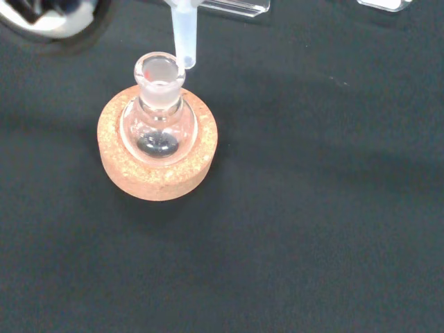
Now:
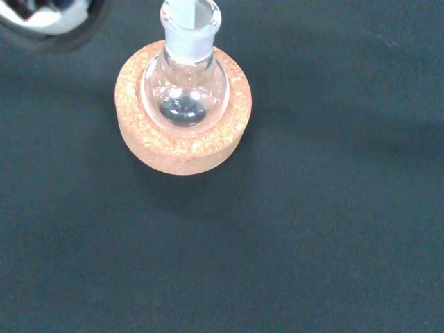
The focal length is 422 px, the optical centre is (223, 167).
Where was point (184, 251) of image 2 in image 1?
[159, 268]
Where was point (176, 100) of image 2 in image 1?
[150, 136]
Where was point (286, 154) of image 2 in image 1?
[250, 181]
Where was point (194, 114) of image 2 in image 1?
[167, 147]
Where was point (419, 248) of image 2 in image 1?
[367, 262]
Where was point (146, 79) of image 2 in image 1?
[124, 118]
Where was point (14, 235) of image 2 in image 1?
[6, 257]
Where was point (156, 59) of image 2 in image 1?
[132, 102]
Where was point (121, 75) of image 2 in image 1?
[103, 115]
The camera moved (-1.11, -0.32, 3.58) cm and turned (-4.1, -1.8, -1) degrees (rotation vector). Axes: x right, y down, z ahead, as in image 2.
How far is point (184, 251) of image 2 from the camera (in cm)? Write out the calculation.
Same point in image 1: (159, 268)
Lens distortion: small
Without the rotation = (159, 268) rotated by (4.1, 1.8, 1) degrees = (172, 235)
Parallax in y = 235 - 251 = -16 px
Pixels from centre = 235 - 167 = 68 px
Depth = (focal length * move down - pixels from centre * move ahead) / parallax = (422 * (-0.32) - 68 * 3.58) / (-16) = (-135.04 - 243.44) / (-16) = -378.48 / (-16) = 23.7 cm
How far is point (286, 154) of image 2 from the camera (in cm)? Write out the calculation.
Same point in image 1: (250, 181)
Lens distortion: small
Without the rotation = (250, 181) rotated by (4.1, 1.8, 1) degrees = (263, 151)
Parallax in x = 263 - 286 = -23 px
Pixels from centre = 263 - 223 = 40 px
Depth = (focal length * move right - pixels from centre * move ahead) / parallax = (422 * (-1.11) - 40 * 3.58) / (-23) = (-468.42 - 143.2) / (-23) = -611.62 / (-23) = 26.6 cm
